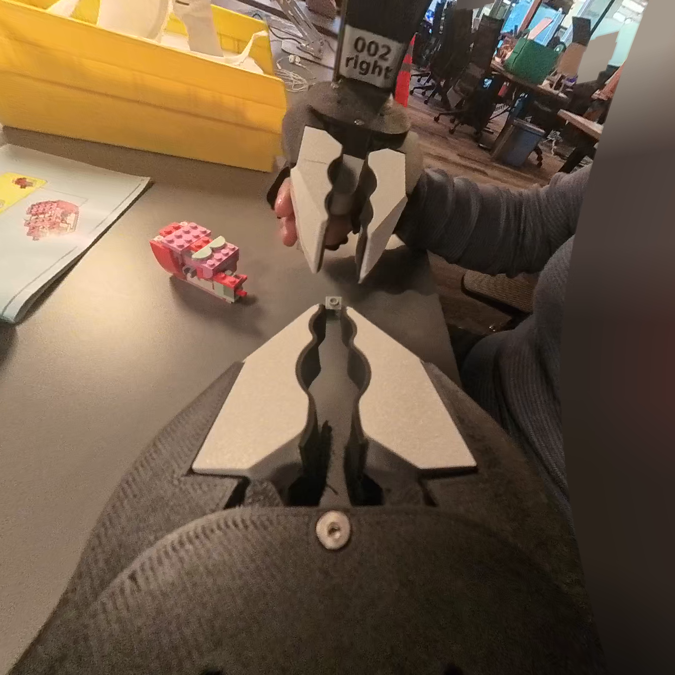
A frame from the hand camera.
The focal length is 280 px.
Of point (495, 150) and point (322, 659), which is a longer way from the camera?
Point (495, 150) is the farther one.
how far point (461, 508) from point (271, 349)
About 7.2 cm, straight-line.
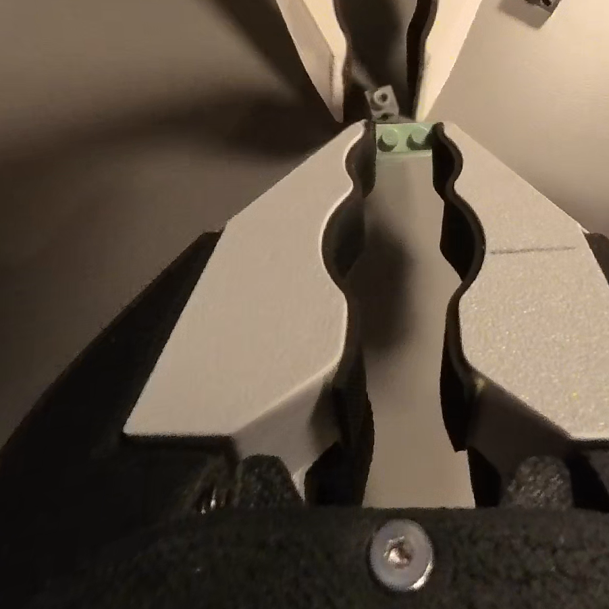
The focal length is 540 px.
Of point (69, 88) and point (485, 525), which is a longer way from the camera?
Point (69, 88) is the farther one.
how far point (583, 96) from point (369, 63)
About 7.0 cm, straight-line.
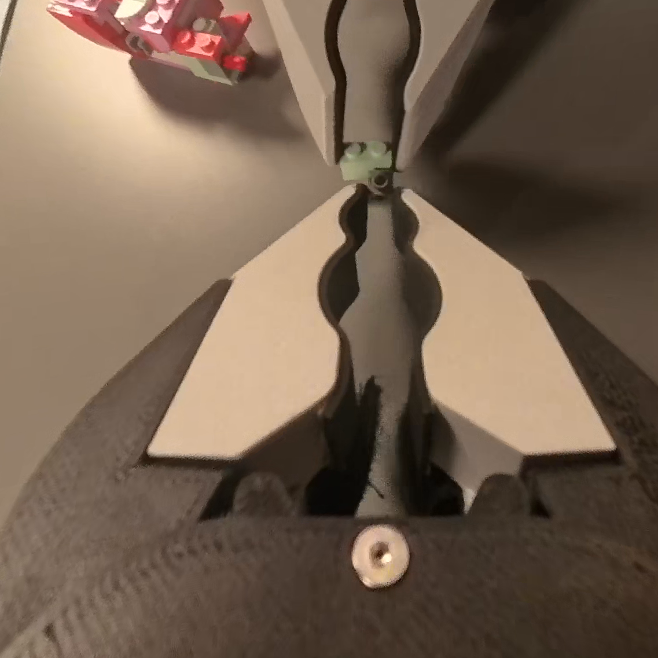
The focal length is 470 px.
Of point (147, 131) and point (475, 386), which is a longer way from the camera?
Point (147, 131) is the farther one.
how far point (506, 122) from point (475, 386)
About 11.7 cm, straight-line.
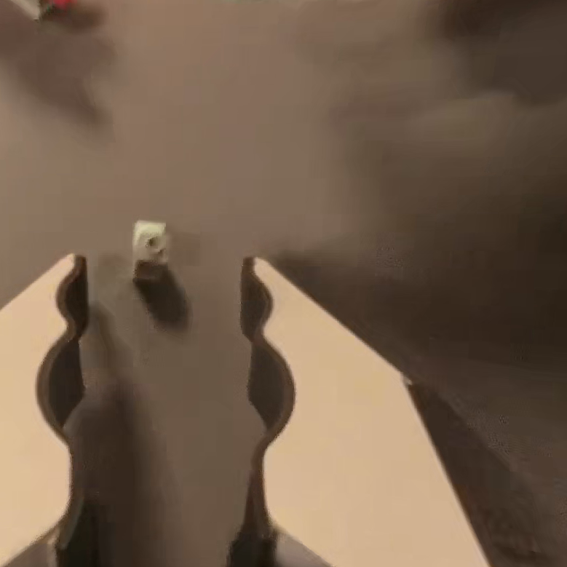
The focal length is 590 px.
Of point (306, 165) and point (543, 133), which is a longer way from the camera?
Point (543, 133) is the farther one.
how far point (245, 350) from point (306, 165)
About 6.4 cm, straight-line.
